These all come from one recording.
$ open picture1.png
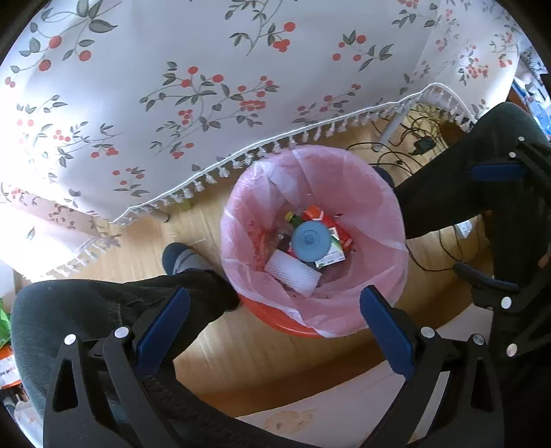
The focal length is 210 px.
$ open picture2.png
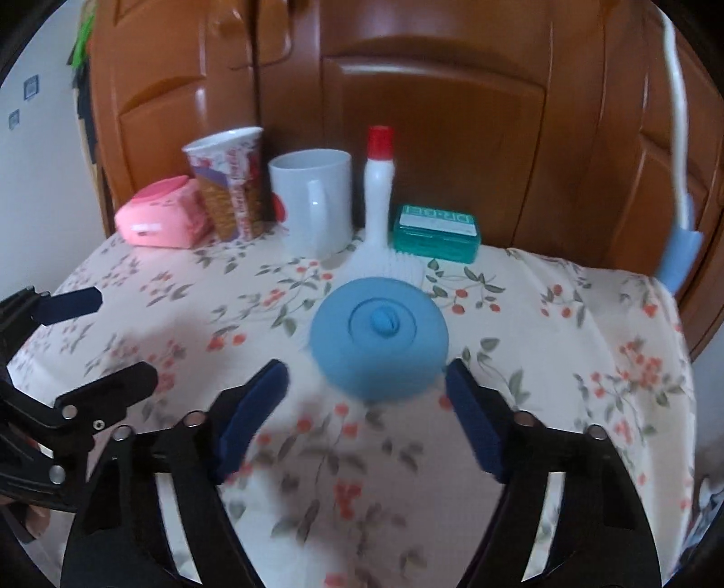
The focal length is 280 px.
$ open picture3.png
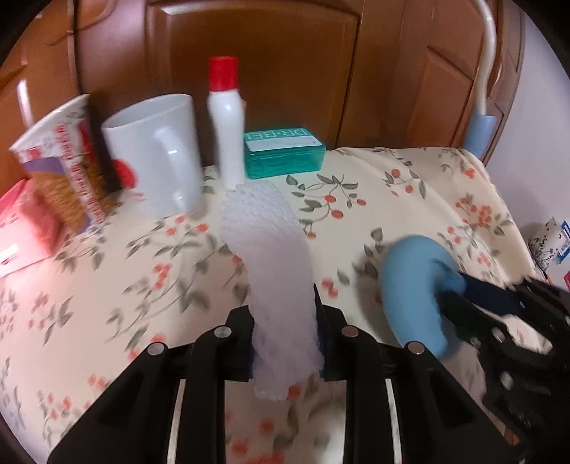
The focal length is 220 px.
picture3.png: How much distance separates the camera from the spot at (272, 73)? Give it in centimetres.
19.0 cm
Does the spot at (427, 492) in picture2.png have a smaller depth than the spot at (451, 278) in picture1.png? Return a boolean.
true
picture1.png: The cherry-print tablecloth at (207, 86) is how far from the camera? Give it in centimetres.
15.2 cm
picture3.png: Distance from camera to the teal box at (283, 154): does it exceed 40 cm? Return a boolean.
false
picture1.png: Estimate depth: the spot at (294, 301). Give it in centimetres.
35.3 cm
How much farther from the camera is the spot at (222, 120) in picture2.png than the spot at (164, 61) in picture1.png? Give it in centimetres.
15.2 cm
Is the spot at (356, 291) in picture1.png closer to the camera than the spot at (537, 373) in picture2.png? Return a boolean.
false
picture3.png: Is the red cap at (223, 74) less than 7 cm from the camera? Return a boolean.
false
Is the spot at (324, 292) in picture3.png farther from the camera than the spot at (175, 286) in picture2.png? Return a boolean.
false
